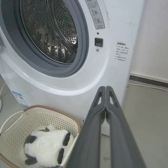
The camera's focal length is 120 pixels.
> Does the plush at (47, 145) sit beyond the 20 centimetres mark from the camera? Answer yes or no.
yes
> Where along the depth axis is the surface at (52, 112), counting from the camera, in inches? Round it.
23 inches
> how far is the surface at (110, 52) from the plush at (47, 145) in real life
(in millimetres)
421 millimetres
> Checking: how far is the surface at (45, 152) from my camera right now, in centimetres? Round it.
45 centimetres
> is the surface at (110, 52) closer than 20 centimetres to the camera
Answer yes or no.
no
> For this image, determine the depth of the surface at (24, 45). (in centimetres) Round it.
51 centimetres
